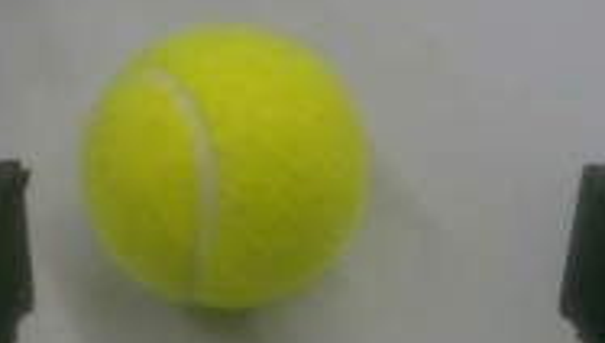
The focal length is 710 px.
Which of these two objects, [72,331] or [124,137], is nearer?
[124,137]

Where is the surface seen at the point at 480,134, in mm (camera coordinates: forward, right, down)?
(230, 56, -12)

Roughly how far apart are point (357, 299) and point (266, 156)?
0.065 metres

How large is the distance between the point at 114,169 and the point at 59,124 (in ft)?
0.269

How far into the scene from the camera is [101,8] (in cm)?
25.0

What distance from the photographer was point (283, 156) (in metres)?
0.141

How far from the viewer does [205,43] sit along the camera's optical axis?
149 mm

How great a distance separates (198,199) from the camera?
0.454 ft

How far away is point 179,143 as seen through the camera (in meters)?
0.137

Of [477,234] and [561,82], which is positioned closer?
[477,234]

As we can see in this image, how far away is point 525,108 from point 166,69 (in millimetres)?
138

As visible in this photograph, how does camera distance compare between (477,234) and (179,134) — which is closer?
(179,134)

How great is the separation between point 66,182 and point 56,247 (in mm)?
22

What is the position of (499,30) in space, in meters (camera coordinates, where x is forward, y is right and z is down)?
(0.263, 0.071, -0.051)

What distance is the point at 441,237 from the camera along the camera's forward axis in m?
0.204

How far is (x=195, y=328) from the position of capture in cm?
17.9

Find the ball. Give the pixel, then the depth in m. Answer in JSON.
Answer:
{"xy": [224, 166], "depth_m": 0.138}

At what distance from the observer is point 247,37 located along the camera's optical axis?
0.153 meters
